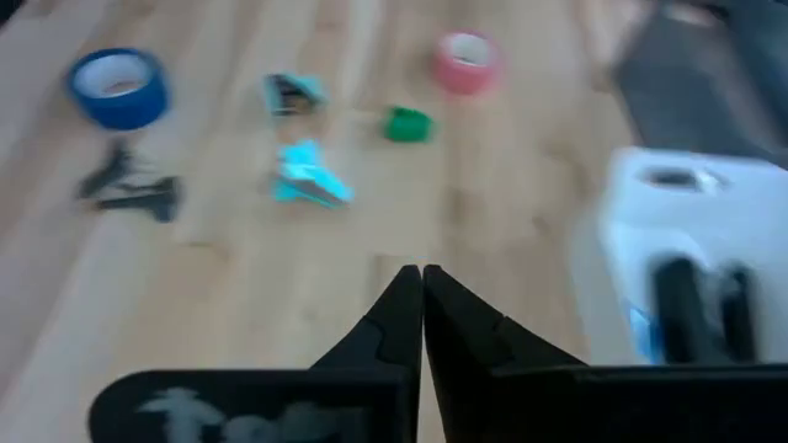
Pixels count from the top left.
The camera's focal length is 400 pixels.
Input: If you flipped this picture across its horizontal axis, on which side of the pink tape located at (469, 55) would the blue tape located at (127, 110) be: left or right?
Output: Left.
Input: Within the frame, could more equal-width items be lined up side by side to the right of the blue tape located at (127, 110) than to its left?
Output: Yes.
